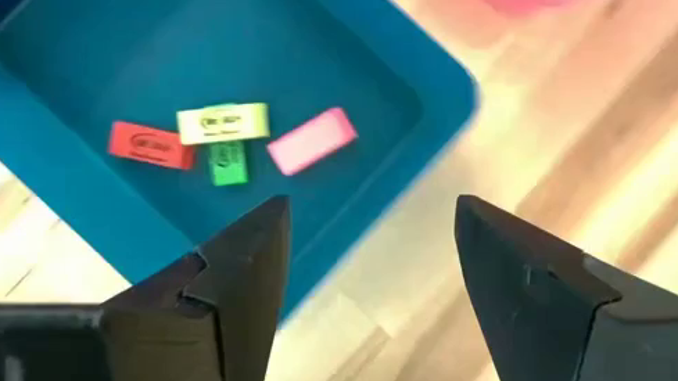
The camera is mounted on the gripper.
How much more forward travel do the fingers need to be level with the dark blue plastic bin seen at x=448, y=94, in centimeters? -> It's 14.9 cm.
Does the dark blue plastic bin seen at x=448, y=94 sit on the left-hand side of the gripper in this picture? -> No
